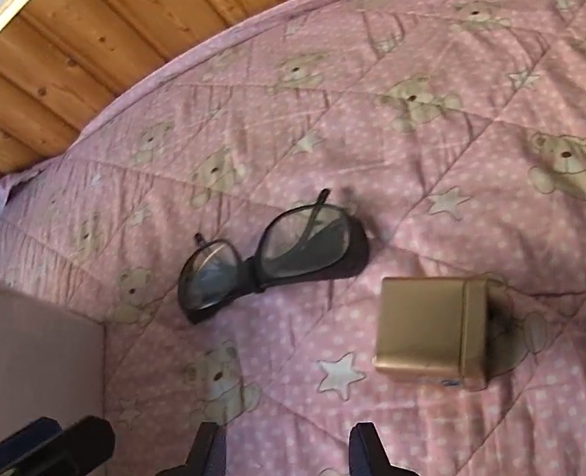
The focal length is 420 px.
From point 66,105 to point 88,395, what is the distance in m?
0.425

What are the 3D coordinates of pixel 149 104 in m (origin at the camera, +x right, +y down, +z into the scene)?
(-0.177, -0.176, 0.500)

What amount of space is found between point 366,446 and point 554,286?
166mm

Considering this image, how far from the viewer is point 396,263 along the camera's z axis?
0.828ft

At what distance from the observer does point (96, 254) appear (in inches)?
16.15

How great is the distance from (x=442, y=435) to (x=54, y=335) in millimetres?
290

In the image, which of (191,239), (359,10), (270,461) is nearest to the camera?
(270,461)

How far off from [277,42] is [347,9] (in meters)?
0.085

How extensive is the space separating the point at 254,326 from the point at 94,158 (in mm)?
370

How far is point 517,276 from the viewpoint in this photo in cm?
21.3

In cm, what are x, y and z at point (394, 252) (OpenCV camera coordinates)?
(6.3, 0.7, 25.7)

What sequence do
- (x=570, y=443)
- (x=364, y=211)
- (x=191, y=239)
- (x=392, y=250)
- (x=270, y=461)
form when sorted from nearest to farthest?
(x=570, y=443)
(x=270, y=461)
(x=392, y=250)
(x=364, y=211)
(x=191, y=239)

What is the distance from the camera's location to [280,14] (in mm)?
444

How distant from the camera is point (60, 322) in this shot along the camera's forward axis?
30.3cm

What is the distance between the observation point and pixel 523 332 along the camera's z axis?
0.196 m

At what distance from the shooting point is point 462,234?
24.1 cm

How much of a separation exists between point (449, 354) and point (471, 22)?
308 millimetres

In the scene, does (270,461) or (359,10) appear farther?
(359,10)

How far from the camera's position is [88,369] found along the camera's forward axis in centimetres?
31.3

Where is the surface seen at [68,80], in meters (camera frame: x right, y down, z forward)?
(-0.296, -0.229, 0.492)

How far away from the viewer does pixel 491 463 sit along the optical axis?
174 mm

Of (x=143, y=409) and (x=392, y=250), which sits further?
(x=143, y=409)
